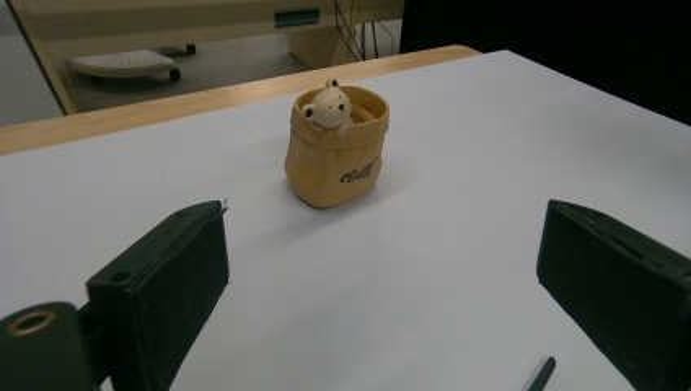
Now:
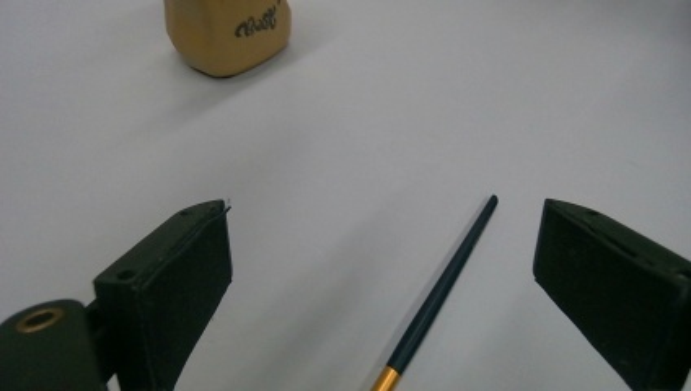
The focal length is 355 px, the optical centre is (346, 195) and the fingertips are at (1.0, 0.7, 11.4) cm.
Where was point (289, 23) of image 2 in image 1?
[379, 171]
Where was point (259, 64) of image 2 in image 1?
[352, 200]
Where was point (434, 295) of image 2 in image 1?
out of view
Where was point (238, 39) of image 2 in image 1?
[341, 184]
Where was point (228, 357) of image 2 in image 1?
out of view
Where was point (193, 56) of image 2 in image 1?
[302, 190]
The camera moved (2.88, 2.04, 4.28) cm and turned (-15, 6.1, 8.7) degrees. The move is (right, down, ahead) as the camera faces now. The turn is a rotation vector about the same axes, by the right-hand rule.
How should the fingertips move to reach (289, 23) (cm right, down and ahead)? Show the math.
Same point in image 1: (379, 171)
Lens distortion: small
With the camera's turn undone = (379, 171) rotated by (15, -6.1, -8.7) degrees = (330, 72)
Disparity in y = 72 - 23 = 49 px
Pixels from centre = 72 - 195 = -123 px
Depth = (focal length * move down - pixels from centre * move ahead) / disparity = (355 * 2.04 - (-123) * 4.28) / 49 = (724.2 - (-526.44)) / 49 = 1250.64 / 49 = 25.5 cm
Right of the camera = (x - centre x) * depth / focal length = (289 - 346) * 25.5 / 355 = -4.1 cm
Down from the camera = (y - centre y) * depth / focal length = (23 - 195) * 25.5 / 355 = -12.4 cm
Offset = (right, down, depth) - fingertips = (-4.1, -12.4, 25.5) - (1.0, 0.7, 11.4) = (-5.1, -13.1, 14.1) cm
Between the fingers? no
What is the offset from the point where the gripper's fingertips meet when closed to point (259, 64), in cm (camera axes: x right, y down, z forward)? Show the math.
Same point in image 1: (352, 200)
Lens distortion: small
With the camera's turn undone = (352, 200) rotated by (15, -6.1, -8.7) degrees = (307, 107)
Disparity in x = 307 - 259 = 48 px
Pixels from centre = 307 - 346 = -39 px
Depth = (focal length * move right - pixels from centre * move ahead) / disparity = (355 * 2.88 - (-39) * 4.28) / 48 = (1022.4 - (-166.92)) / 48 = 1189.32 / 48 = 24.8 cm
Right of the camera = (x - centre x) * depth / focal length = (259 - 346) * 24.8 / 355 = -6.1 cm
Down from the camera = (y - centre y) * depth / focal length = (64 - 195) * 24.8 / 355 = -9.2 cm
Offset = (right, down, depth) - fingertips = (-6.1, -9.2, 24.8) - (1.0, 0.7, 11.4) = (-7.1, -9.9, 13.4) cm
Between the fingers? no
